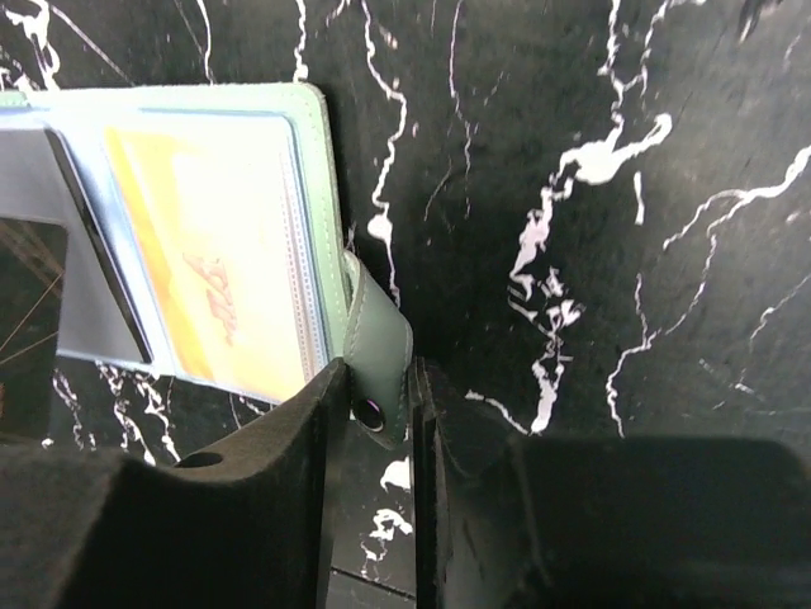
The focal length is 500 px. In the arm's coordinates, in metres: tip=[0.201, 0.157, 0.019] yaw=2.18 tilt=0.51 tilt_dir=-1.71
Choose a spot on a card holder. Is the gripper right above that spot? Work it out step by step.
Card holder: at (209, 190)
Where the gripper would land: (379, 365)
Error right in the image ≈ -0.050 m
Error up in the image ≈ 0.047 m
Image right, in the arm's axes = (cos(yaw), sin(yaw)) = (cos(2.18), sin(2.18)) = (-0.572, 0.820)
Image up, in the arm's axes = (-sin(yaw), cos(yaw)) = (-0.820, -0.572)
Move = error right × image right + error up × image up = -0.050 × (-0.572, 0.820) + 0.047 × (-0.820, -0.572) = (-0.010, -0.068) m
New position = tip + move = (0.201, 0.157) + (-0.010, -0.068) = (0.191, 0.089) m
Length of the move = √((-0.010)² + (-0.068)²) = 0.069 m
Lined up (within 0.02 m)? 0.069 ≥ 0.02, so no
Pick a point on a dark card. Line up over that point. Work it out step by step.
Dark card: at (32, 246)
Where the gripper would land: (379, 365)
Error right in the image ≈ -0.098 m
Error up in the image ≈ 0.031 m
Image right, in the arm's axes = (cos(yaw), sin(yaw)) = (cos(2.18), sin(2.18)) = (-0.572, 0.820)
Image up, in the arm's axes = (-sin(yaw), cos(yaw)) = (-0.820, -0.572)
Move = error right × image right + error up × image up = -0.098 × (-0.572, 0.820) + 0.031 × (-0.820, -0.572) = (0.031, -0.098) m
New position = tip + move = (0.201, 0.157) + (0.031, -0.098) = (0.232, 0.059) m
Length of the move = √(0.031² + (-0.098)²) = 0.103 m
Lined up before moving (within 0.02 m)? 0.103 ≥ 0.02, so no
